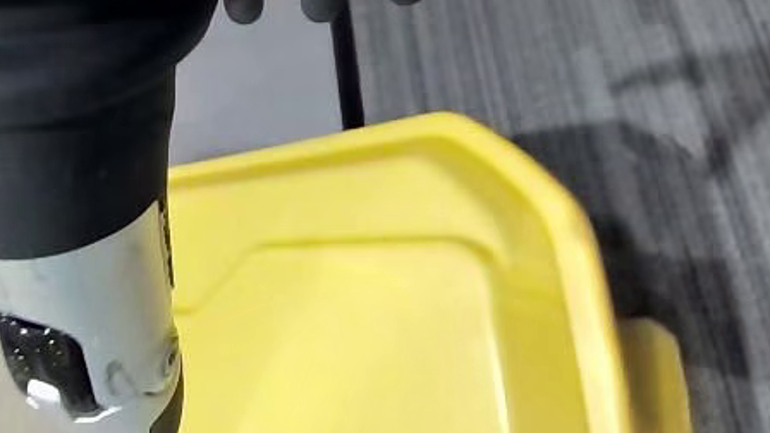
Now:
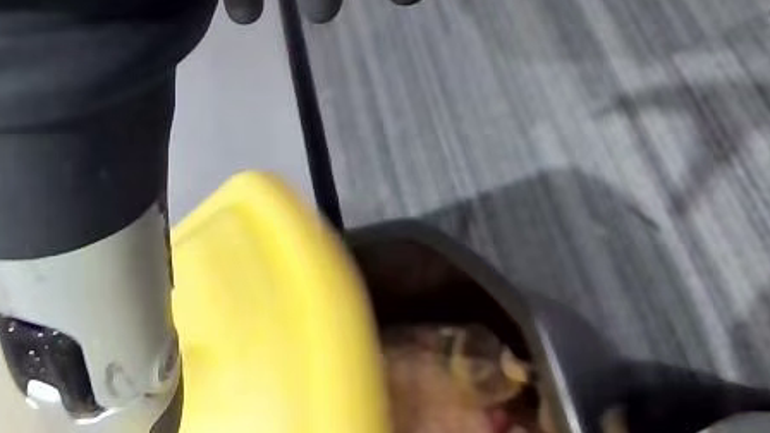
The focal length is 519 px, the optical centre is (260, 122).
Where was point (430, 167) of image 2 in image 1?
[462, 86]
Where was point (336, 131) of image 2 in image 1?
[367, 46]
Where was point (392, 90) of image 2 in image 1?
[431, 5]
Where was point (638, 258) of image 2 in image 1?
[666, 185]
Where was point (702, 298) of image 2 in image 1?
[725, 226]
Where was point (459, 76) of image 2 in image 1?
out of view
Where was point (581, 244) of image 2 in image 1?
[609, 169]
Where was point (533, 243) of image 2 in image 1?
[560, 165]
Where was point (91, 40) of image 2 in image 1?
on the gripper
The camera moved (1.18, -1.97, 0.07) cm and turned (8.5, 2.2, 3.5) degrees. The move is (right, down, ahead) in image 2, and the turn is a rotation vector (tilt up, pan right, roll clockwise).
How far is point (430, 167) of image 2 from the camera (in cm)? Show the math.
Same point in image 1: (462, 86)
Lens distortion: small
Without the rotation = (462, 86) rotated by (-8.5, -2.2, -3.5) degrees = (439, 152)
Disparity in y = 152 − 167 = -15 px
Pixels from centre = 152 − 122 = 30 px
Depth = (focal length × move down − pixels from centre × move ahead) ÷ disparity = (519 × (-1.97) − 30 × 0.07) ÷ (-15) = (-1022.43 − 2.1) ÷ (-15) = -1024.53 ÷ (-15) = 68.3 cm
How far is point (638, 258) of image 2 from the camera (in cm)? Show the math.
Same point in image 1: (666, 185)
Lens distortion: small
Without the rotation = (666, 185) rotated by (-8.5, -2.2, -3.5) degrees = (650, 237)
Disparity in y = 237 − 258 = -21 px
Pixels from centre = 237 − 122 = 115 px
Depth = (focal length × move down − pixels from centre × move ahead) ÷ disparity = (519 × (-1.97) − 115 × 0.07) ÷ (-21) = (-1022.43 − 8.05) ÷ (-21) = -1030.48 ÷ (-21) = 49.1 cm
